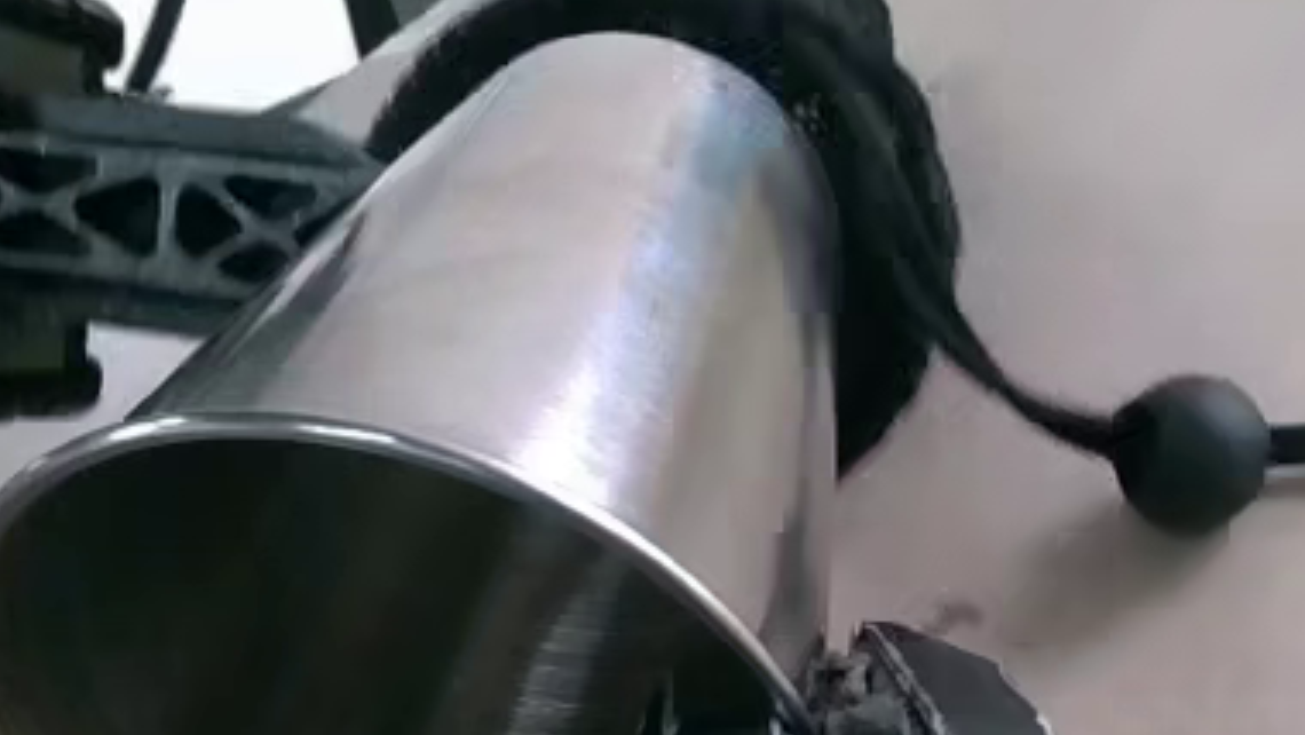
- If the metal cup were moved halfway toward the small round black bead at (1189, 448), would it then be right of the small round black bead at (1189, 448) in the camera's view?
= no
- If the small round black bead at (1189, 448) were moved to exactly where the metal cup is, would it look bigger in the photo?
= yes
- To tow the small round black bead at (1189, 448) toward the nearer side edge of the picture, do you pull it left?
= no
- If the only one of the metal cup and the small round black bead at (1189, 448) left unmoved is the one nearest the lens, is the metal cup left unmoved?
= yes
